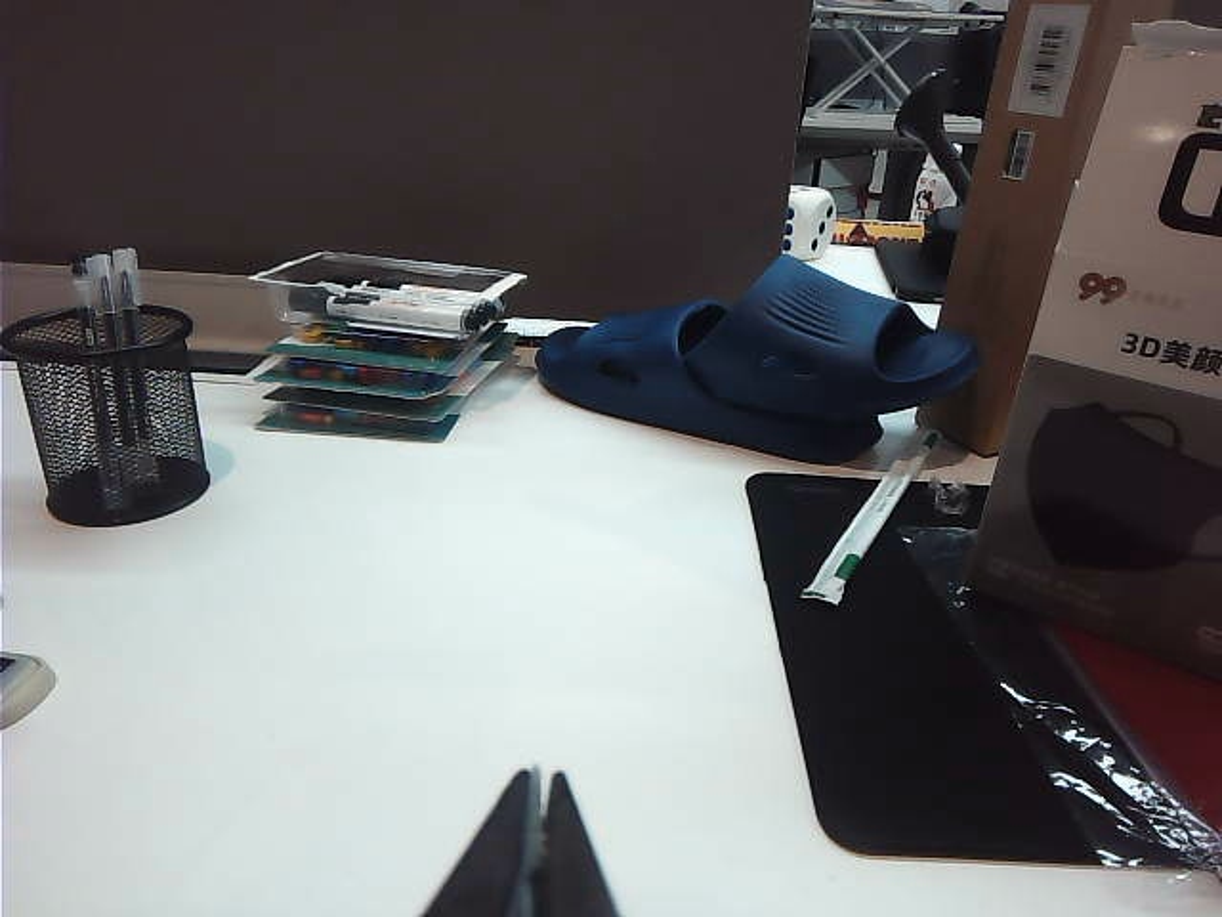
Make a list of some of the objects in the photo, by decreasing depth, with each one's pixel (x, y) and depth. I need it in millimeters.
white dice: [810, 218], 1127 mm
clear plastic tray: [430, 298], 634 mm
blue slipper: [629, 367], 623 mm
blue slipper: [802, 341], 558 mm
clear plastic wrapper: [949, 497], 530 mm
cardboard box: [1056, 58], 517 mm
pen: [128, 295], 495 mm
pen: [83, 287], 491 mm
pen: [96, 289], 490 mm
black mesh pen holder: [113, 413], 456 mm
pen: [829, 583], 435 mm
face mask box: [1104, 511], 381 mm
black mouse pad: [911, 747], 341 mm
clear plastic wrapper: [1125, 810], 315 mm

